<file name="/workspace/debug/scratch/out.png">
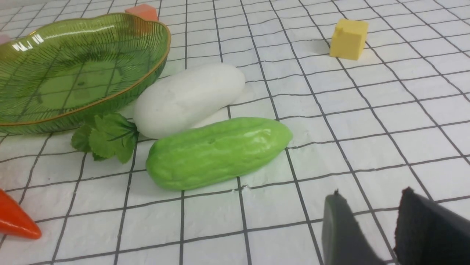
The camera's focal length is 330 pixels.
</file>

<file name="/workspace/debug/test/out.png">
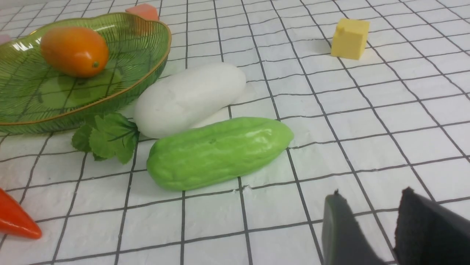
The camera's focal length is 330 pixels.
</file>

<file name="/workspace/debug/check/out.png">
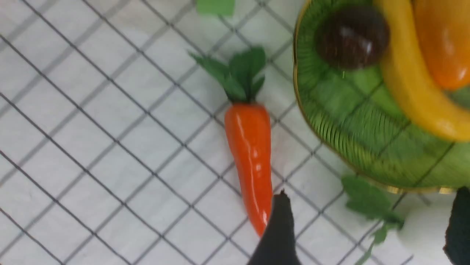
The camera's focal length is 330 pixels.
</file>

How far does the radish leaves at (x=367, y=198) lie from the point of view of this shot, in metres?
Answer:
0.324 m
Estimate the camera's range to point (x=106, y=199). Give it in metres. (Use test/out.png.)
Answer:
0.290 m
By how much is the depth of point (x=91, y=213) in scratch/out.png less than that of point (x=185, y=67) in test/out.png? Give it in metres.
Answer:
0.162 m
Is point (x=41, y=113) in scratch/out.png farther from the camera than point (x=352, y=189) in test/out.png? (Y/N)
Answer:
Y
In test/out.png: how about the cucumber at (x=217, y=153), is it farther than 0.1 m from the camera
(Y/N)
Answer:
Y
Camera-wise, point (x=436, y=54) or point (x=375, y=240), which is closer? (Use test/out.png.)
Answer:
point (x=375, y=240)
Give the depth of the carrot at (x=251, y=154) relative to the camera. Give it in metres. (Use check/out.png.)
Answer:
0.291 m
